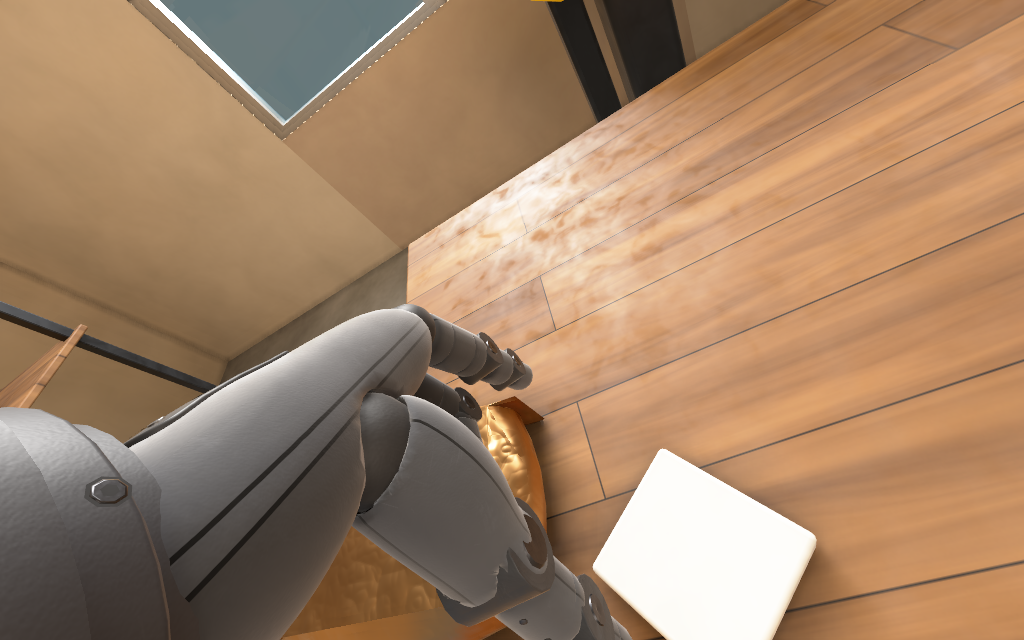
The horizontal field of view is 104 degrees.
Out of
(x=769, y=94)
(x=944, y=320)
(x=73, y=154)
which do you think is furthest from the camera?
(x=73, y=154)

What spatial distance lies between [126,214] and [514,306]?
8.204ft

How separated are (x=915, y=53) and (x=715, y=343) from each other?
356mm

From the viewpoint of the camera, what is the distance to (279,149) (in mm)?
1882

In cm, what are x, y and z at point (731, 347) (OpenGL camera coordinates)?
(18.3, -2.3, -33.3)

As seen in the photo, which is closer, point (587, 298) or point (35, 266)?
point (587, 298)

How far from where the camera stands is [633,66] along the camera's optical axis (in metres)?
0.700

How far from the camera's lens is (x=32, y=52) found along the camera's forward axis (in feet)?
4.915

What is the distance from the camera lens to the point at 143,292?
2.355 m

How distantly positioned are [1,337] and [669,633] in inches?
122.77

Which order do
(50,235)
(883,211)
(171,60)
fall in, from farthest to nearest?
(50,235) > (171,60) > (883,211)

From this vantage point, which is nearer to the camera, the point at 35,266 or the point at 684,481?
the point at 684,481

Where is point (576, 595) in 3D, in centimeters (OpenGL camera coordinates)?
(1.7, -7.4, -10.7)

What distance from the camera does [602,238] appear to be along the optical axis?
1.565ft

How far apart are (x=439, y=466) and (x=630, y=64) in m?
0.811

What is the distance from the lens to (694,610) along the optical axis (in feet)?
0.785

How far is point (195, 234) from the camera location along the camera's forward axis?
213.5cm

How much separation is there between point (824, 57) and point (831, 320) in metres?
0.341

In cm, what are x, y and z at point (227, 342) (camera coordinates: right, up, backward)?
(-196.1, -15.5, -275.8)

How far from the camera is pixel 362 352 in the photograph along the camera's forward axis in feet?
0.305

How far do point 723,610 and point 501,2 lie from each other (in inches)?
78.33

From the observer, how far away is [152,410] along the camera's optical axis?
236.8cm

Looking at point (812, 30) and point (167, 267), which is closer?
point (812, 30)
